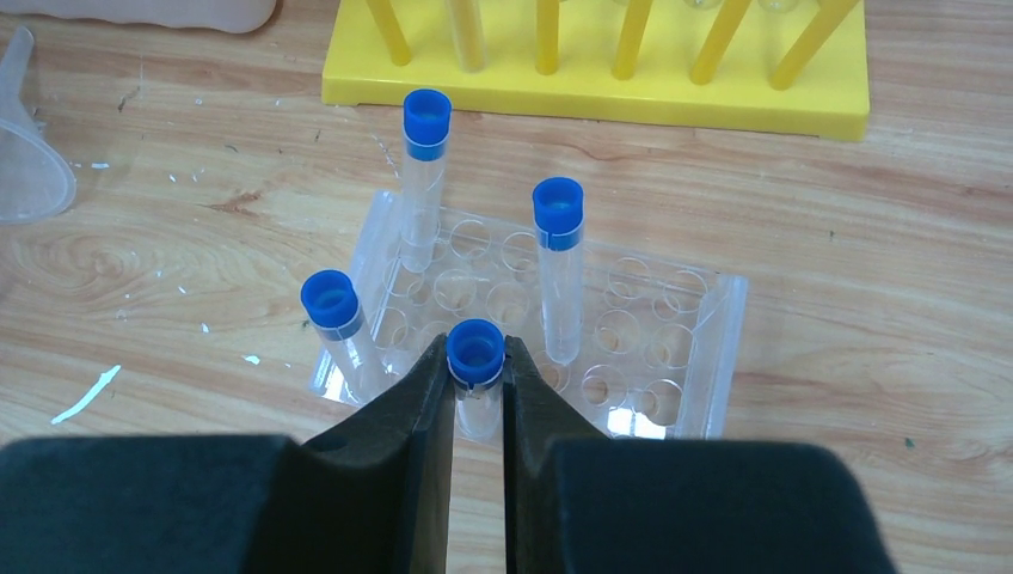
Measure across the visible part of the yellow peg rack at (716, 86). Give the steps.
Physical size ≈ 22.8 cm
Edges: (324, 70), (866, 70)
Apparent size = 866 − 324 = 542 px
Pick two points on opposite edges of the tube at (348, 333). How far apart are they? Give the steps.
Physical size ≈ 1.4 cm
Edges: (325, 346), (368, 324)
Apparent size = √((368 − 325)² + (346 − 324)²) = 48 px
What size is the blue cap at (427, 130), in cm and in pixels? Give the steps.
Physical size ≈ 2.0 cm
Edges: (427, 89), (427, 160)
Apparent size = 160 − 89 = 71 px
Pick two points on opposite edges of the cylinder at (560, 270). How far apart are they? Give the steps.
Physical size ≈ 1.3 cm
Edges: (539, 270), (582, 270)
Apparent size = 582 − 539 = 43 px
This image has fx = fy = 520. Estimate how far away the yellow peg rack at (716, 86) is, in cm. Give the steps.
Depth = focal length × physical size / apparent size = 520 × 22.8 / 542 = 21.9 cm
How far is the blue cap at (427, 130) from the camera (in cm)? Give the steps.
Depth = focal length × physical size / apparent size = 520 × 2.0 / 71 = 14.6 cm
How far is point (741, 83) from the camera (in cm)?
21.0
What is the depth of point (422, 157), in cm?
15.1
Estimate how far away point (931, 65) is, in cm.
22.1
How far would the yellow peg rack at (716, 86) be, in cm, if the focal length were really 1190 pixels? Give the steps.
Depth = focal length × physical size / apparent size = 1190 × 22.8 / 542 = 50.1 cm
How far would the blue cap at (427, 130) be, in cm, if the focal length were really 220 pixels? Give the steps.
Depth = focal length × physical size / apparent size = 220 × 2.0 / 71 = 6.2 cm
